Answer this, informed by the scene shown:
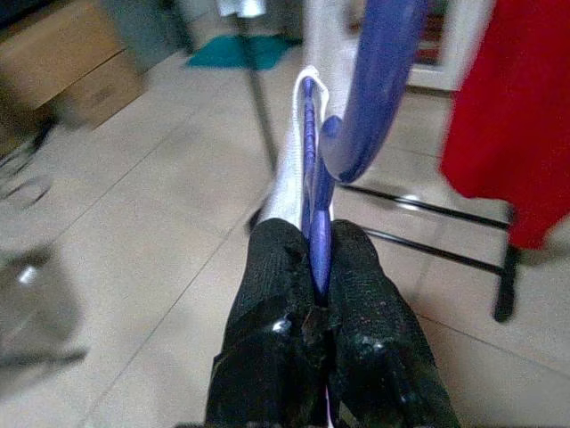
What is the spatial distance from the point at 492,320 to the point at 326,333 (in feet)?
2.885

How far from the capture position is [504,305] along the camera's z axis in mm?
779

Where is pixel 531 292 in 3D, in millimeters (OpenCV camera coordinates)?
(561, 183, 809)

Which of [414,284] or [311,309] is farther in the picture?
[414,284]

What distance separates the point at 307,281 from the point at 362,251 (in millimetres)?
16

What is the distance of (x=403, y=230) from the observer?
3.127 feet

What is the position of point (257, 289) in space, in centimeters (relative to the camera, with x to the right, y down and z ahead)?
(-0.5, 1.4, 6.4)

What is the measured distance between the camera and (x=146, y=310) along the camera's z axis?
944 millimetres

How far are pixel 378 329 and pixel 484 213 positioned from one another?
3.348 ft

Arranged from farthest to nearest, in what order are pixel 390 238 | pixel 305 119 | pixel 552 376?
pixel 390 238, pixel 552 376, pixel 305 119

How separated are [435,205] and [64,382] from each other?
105.4cm

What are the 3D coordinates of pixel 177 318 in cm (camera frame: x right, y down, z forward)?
(-27.3, 27.4, 91.4)

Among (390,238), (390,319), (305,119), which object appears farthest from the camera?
(390,238)

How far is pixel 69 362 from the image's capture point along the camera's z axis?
0.905 meters

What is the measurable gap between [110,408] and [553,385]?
93.8 cm

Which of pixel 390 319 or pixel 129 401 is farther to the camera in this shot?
pixel 129 401

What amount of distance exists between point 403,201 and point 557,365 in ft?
1.614

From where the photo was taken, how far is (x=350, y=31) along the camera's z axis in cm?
58.1

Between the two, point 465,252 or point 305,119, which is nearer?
point 305,119

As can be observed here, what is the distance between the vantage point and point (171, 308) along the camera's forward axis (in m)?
0.935

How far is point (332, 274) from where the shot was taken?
7.4 cm

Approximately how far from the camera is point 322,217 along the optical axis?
0.268 ft

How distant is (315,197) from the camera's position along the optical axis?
0.272 feet
